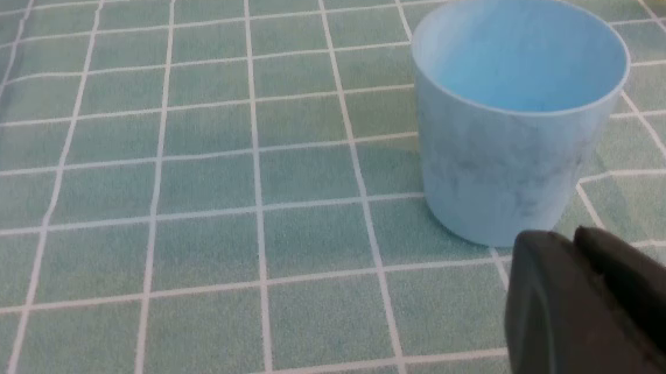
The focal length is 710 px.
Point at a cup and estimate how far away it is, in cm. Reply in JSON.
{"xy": [517, 115], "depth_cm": 24.3}
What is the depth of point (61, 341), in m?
0.289
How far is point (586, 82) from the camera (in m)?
0.290
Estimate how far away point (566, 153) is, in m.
0.260
